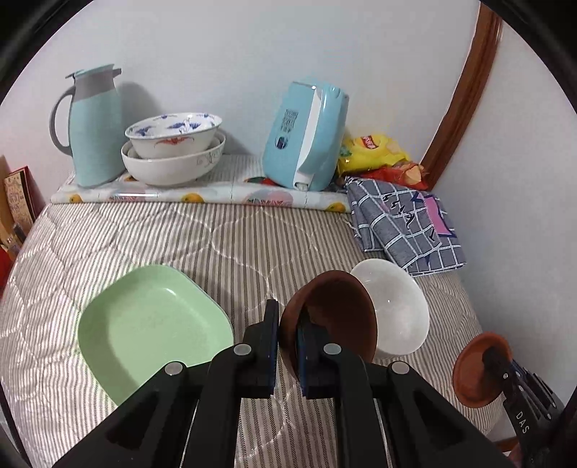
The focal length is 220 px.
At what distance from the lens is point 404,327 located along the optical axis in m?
0.24

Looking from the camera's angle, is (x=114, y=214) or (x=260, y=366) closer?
(x=260, y=366)

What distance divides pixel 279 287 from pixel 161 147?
271 mm

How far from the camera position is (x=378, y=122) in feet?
1.53

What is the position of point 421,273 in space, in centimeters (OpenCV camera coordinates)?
(25.1, 4.3, 35.4)

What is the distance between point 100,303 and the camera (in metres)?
0.17

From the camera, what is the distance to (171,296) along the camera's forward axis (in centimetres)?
21.6

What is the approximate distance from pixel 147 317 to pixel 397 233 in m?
0.35

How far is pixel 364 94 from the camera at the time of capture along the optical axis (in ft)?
1.33

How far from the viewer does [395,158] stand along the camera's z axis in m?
0.42

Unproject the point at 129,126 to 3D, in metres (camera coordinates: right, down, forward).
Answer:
(-0.359, -0.287, 0.356)

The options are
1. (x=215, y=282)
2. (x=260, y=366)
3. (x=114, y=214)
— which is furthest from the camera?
(x=114, y=214)

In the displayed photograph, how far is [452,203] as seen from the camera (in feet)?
1.67

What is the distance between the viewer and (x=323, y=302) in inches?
5.01

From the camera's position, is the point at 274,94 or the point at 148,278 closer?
the point at 148,278

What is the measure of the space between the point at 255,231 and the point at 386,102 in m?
0.46

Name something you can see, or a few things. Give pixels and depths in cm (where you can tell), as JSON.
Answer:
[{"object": "dark brown bowl", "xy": [335, 313], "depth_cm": 12.7}, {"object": "white bowl", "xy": [393, 310], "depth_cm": 26.0}, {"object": "blue thermos jug", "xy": [96, 126]}, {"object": "folded checked cloth", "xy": [404, 223], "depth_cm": 36.8}, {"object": "blue kettle", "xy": [307, 133], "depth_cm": 32.4}, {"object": "pale green plate", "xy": [152, 324], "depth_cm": 19.4}]

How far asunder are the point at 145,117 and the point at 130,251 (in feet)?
1.08
